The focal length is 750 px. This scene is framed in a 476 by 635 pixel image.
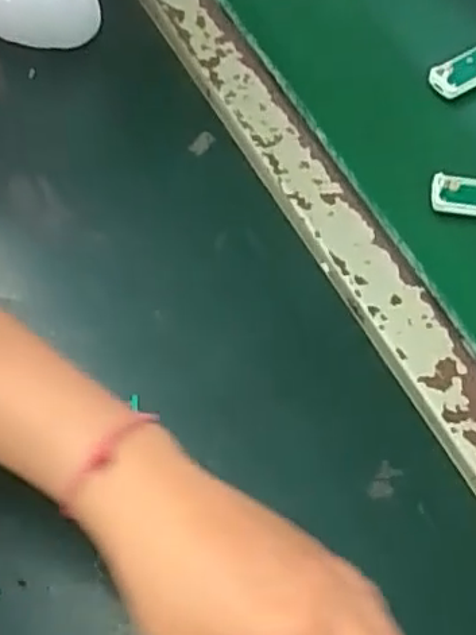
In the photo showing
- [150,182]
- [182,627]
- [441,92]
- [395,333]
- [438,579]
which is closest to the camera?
[182,627]

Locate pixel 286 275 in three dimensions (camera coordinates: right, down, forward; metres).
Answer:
(0.028, -0.023, 0.436)

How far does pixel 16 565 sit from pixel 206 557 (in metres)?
0.132

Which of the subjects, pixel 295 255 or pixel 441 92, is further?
pixel 441 92

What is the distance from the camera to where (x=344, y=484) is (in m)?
0.369

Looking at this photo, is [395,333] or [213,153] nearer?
[395,333]

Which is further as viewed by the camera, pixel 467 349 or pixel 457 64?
pixel 457 64

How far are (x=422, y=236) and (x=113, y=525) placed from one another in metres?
0.301

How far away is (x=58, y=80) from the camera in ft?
1.698

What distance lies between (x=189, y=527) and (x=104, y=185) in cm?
26.4

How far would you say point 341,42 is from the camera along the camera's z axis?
1.844ft

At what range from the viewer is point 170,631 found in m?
0.250

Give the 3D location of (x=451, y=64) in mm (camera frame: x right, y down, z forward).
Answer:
(146, -171, 526)

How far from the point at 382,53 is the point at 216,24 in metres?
0.117

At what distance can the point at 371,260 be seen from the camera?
44.6cm

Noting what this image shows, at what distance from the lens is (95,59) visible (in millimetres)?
526

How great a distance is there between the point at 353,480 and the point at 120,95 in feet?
0.984

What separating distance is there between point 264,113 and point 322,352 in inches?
7.05

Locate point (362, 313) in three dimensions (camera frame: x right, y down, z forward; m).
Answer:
(0.071, -0.002, 0.425)

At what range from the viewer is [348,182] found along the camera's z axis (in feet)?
1.591

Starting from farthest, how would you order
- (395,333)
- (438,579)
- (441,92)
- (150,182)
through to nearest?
(441,92) > (150,182) > (395,333) > (438,579)

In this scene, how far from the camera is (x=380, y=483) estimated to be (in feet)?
1.217

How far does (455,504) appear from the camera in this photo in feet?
1.202
